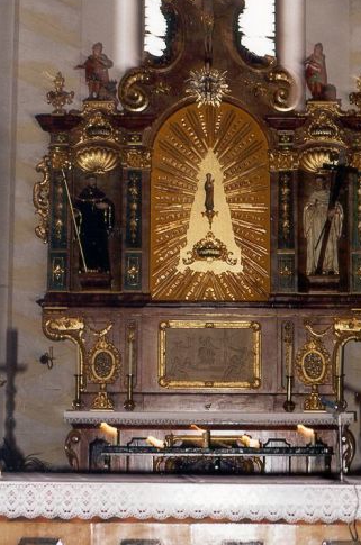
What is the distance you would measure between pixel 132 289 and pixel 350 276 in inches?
74.7

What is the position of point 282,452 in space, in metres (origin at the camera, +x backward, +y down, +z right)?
(-6.69, 0.98, 0.56)

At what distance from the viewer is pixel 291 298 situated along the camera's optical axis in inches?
413

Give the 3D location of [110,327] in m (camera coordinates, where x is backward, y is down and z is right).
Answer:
(-10.59, 0.48, -0.60)

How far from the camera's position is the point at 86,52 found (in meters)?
11.4

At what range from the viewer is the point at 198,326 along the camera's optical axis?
10549 mm

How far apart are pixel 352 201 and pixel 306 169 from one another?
51 centimetres

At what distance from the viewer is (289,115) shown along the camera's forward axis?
10.7 metres

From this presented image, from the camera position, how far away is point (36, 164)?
11.1m

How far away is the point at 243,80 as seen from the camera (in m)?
10.8

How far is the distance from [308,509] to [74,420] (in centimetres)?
458

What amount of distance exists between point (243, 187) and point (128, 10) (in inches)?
86.7

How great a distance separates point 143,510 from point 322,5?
6772mm

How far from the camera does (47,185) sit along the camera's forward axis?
10889 mm

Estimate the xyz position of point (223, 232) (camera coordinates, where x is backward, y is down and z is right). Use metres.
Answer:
(-10.73, -0.36, 0.38)

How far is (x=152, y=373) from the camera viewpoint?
34.5 ft

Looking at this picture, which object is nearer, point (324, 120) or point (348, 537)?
point (348, 537)

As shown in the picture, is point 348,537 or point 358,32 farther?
point 358,32

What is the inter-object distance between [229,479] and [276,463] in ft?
13.2

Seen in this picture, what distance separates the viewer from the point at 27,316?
11.0 meters
